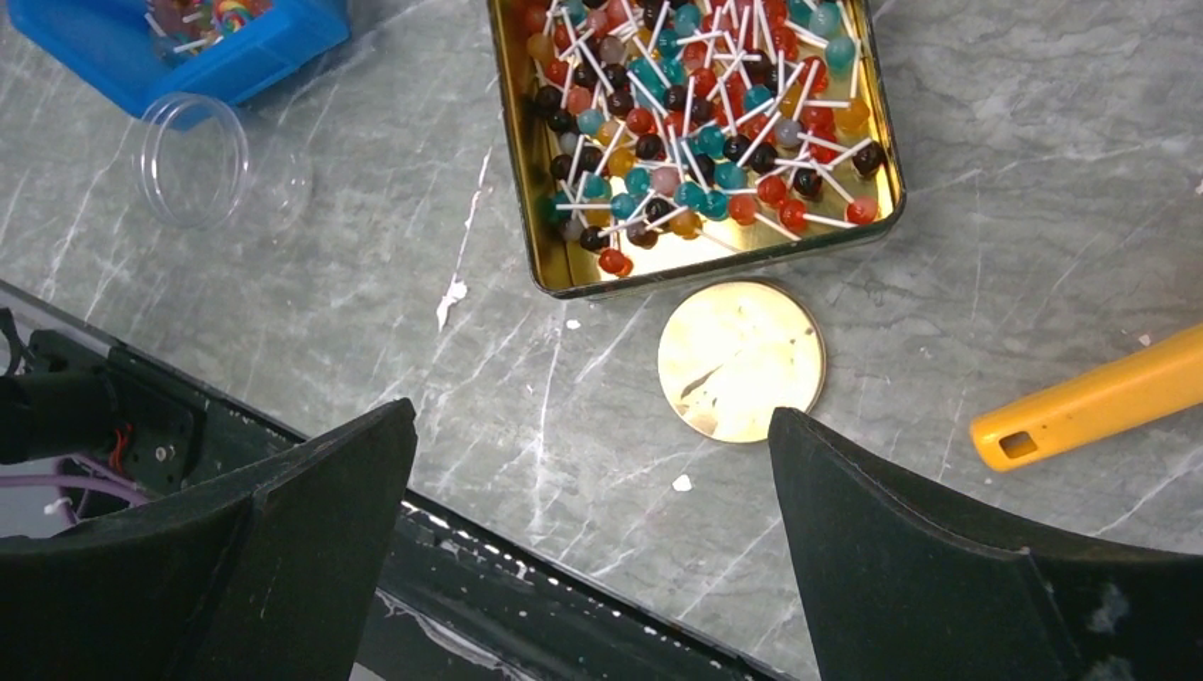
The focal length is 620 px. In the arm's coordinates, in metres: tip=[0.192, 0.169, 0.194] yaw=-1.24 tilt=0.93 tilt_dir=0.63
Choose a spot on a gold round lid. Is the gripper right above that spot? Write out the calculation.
Gold round lid: pixel (741, 341)
Where the gripper would land: (729, 374)
Error right in the image ≈ 0.006 m
Error up in the image ≈ 0.017 m
Image right, in the arm's axes = (cos(yaw), sin(yaw)) = (cos(-1.24), sin(-1.24)) = (0.325, -0.946)
Image up, in the arm's axes = (-sin(yaw), cos(yaw)) = (0.946, 0.325)
Move = error right × image right + error up × image up = 0.006 × (0.325, -0.946) + 0.017 × (0.946, 0.325) = (0.018, 0.000) m
Target = tip + move = (0.192, 0.169) + (0.018, 0.000) = (0.210, 0.169) m
Length of the move = √(0.018² + 0.000²) = 0.018 m
Lined up (within 0.02 m)? 0.018 < 0.02, so yes
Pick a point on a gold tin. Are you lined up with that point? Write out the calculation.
Gold tin: pixel (712, 263)
Where the gripper would land: (729, 374)
Error right in the image ≈ 0.001 m
Error up in the image ≈ 0.052 m
Image right, in the arm's axes = (cos(yaw), sin(yaw)) = (cos(-1.24), sin(-1.24)) = (0.325, -0.946)
Image up, in the arm's axes = (-sin(yaw), cos(yaw)) = (0.946, 0.325)
Move = error right × image right + error up × image up = 0.001 × (0.325, -0.946) + 0.052 × (0.946, 0.325) = (0.050, 0.016) m
Target = tip + move = (0.192, 0.169) + (0.050, 0.016) = (0.242, 0.185) m
Length of the move = √(0.050² + 0.016²) = 0.052 m
Lined up (within 0.02 m)? 0.052 ≥ 0.02, so no
